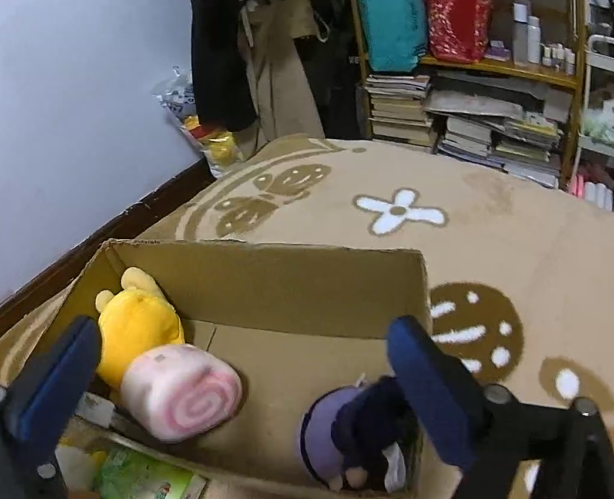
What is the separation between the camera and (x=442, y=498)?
0.196 m

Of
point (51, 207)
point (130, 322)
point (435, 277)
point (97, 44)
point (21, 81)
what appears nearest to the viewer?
point (130, 322)

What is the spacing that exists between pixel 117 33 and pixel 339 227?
100.5 cm

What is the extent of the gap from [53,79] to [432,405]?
3.771ft

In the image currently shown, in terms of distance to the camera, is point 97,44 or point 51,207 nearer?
point 97,44

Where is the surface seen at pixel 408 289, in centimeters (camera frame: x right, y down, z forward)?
(6.9, 2.8, 23.9)

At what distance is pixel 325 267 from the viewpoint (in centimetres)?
23.9

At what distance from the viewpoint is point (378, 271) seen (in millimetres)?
233

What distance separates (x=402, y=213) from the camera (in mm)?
413

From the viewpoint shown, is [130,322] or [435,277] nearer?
[130,322]

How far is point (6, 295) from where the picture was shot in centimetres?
86.7

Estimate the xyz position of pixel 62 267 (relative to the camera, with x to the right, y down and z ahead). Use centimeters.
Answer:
(-80.0, 7.5, 100.3)

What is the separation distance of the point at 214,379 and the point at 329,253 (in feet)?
0.388

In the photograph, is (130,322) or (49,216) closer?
(130,322)

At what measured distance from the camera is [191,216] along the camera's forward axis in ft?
1.610

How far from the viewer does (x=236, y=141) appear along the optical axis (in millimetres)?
1146

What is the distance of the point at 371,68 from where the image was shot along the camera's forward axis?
995 millimetres

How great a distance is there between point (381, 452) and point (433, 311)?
0.181m

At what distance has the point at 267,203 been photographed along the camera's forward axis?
48.6 centimetres

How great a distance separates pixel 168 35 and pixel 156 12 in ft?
0.320

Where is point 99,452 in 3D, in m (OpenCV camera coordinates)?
(-0.153, 0.165, 0.217)

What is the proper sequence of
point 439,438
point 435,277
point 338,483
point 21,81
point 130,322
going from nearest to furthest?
point 439,438
point 338,483
point 130,322
point 435,277
point 21,81

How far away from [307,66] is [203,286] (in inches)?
38.36
